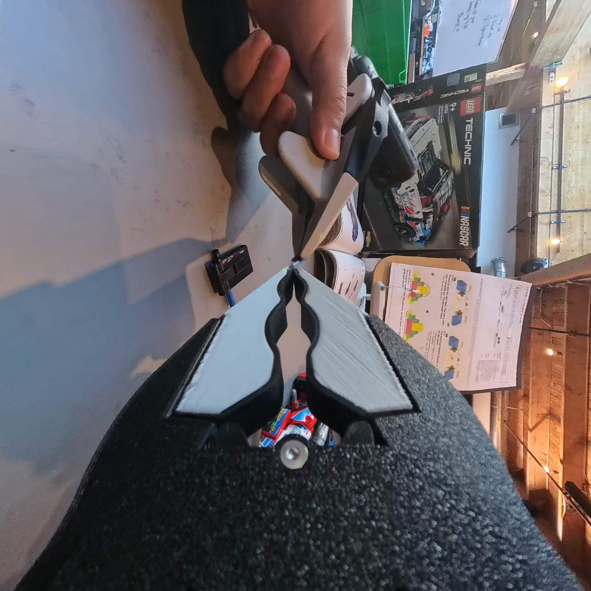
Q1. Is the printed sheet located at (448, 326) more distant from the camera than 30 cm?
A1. yes

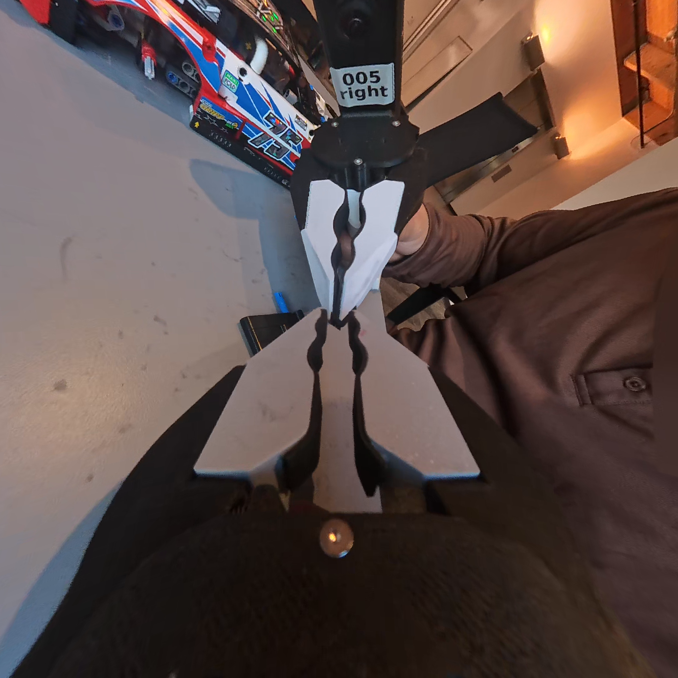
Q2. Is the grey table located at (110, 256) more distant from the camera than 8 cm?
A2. yes

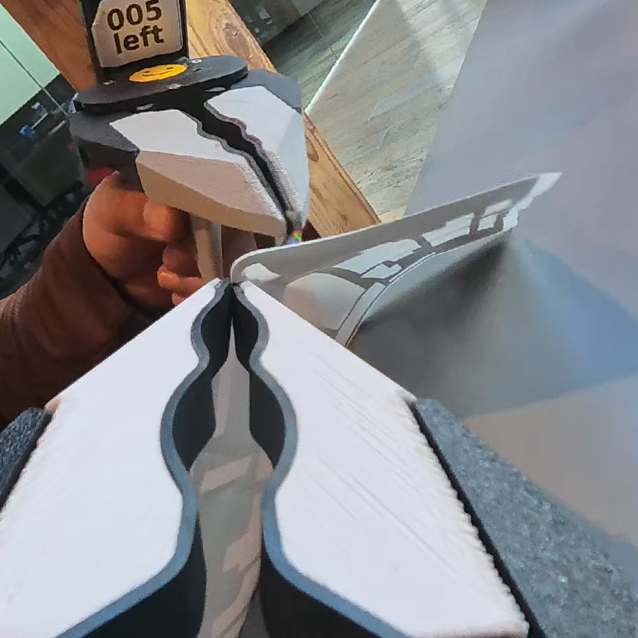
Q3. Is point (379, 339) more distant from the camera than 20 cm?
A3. yes

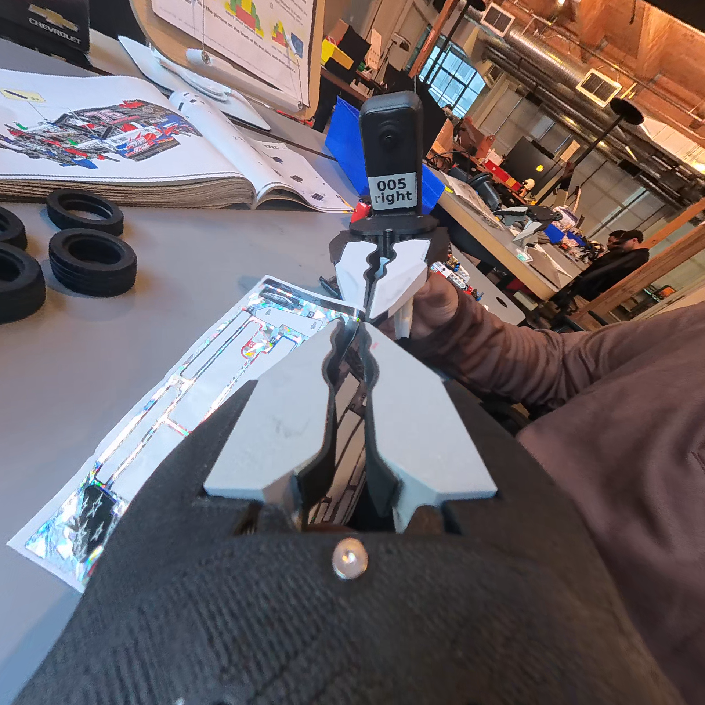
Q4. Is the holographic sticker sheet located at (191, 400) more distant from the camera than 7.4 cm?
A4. yes

